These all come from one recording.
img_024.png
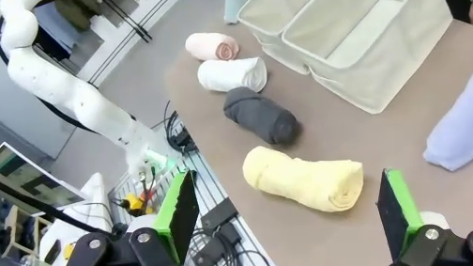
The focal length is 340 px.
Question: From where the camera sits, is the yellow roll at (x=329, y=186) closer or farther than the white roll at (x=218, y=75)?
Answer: Closer.

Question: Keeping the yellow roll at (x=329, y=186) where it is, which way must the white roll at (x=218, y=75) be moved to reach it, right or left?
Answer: Right.

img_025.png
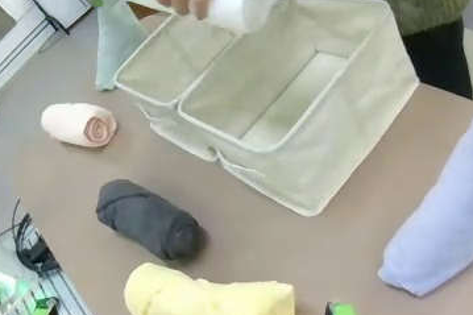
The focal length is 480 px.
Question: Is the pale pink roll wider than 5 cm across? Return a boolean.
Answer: True

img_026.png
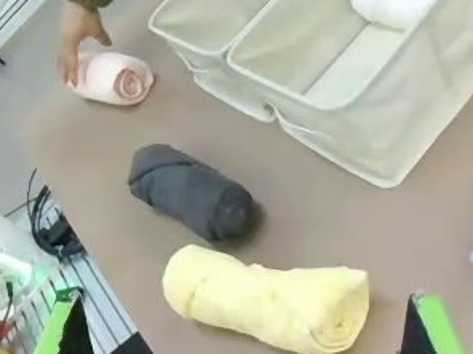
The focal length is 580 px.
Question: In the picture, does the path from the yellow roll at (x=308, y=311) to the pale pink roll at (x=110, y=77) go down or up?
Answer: Up.

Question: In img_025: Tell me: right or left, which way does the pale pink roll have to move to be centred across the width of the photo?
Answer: Right.

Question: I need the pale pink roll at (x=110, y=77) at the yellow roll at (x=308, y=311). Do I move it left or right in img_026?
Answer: Right.

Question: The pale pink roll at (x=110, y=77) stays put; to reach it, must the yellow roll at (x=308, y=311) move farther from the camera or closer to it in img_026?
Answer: Farther.

